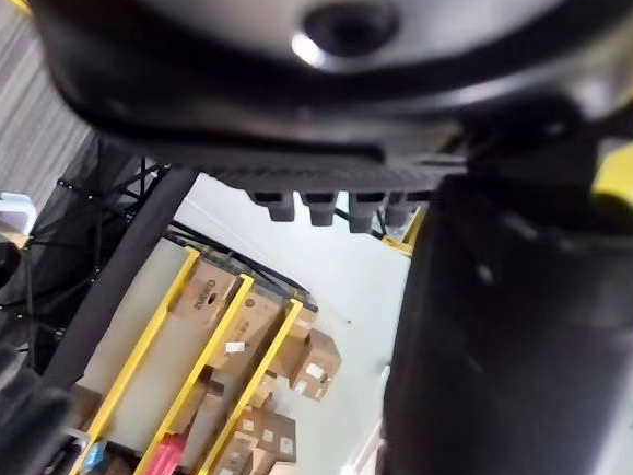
The estimated depth of the glossy casing at (340, 35) from the camera is 46 mm.
The camera depth at the spot at (412, 464) is 53 mm.
The distance from the camera to the spot at (10, 27) is 1015 mm.
The distance from the camera to the spot at (611, 54) comes out to 41 mm.
Relative to the camera, the spot at (377, 205) sits at a depth of 125 mm.
